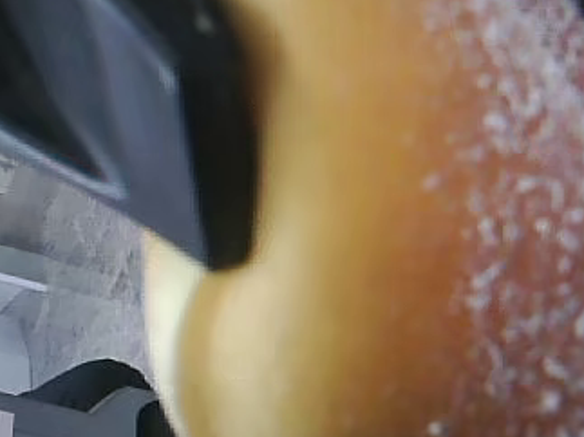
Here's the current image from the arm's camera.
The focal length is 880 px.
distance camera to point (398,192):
69 mm
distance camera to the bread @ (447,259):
69 mm
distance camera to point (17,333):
3626 mm
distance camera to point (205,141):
74 mm
